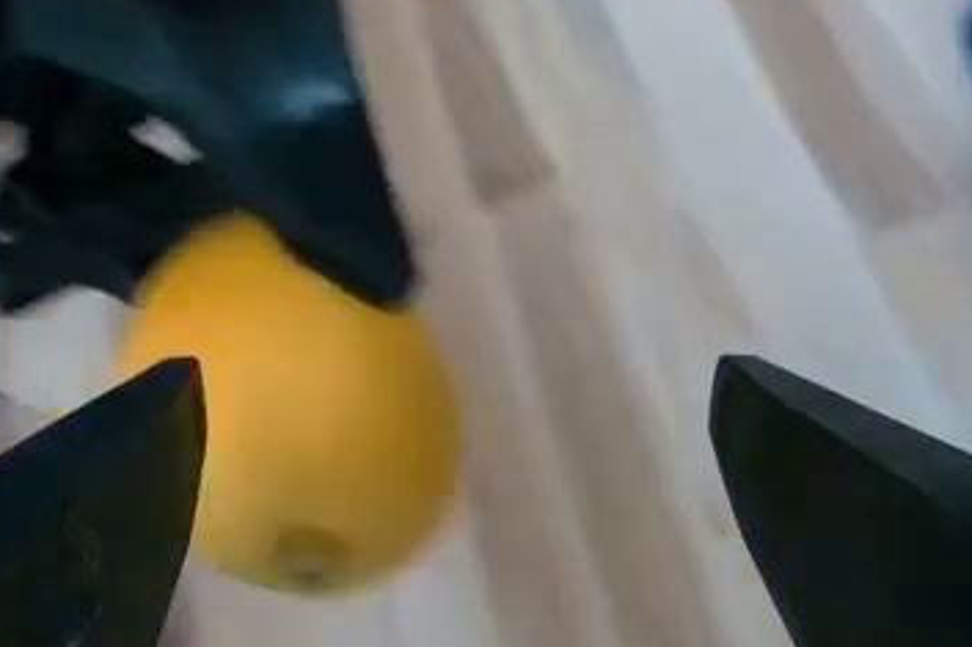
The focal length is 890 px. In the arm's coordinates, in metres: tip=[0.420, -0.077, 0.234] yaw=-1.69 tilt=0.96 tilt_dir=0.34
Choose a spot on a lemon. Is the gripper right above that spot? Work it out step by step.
Lemon: at (287, 403)
Spot straight below the gripper: (800, 584)
Error right in the picture ≈ -0.029 m
Error up in the picture ≈ 0.006 m
Picture right, in the arm's axes = (cos(yaw), sin(yaw)) = (cos(-1.69), sin(-1.69)) = (-0.119, -0.993)
Picture up, in the arm's axes = (-sin(yaw), cos(yaw)) = (0.993, -0.119)
Move = error right × picture right + error up × picture up = -0.029 × (-0.119, -0.993) + 0.006 × (0.993, -0.119) = (0.009, 0.028) m
New position = tip + move = (0.420, -0.077) + (0.009, 0.028) = (0.429, -0.049) m
Length of the move = √(0.009² + 0.028²) = 0.029 m
Lined up (within 0.02 m)? 0.029 ≥ 0.02, so no
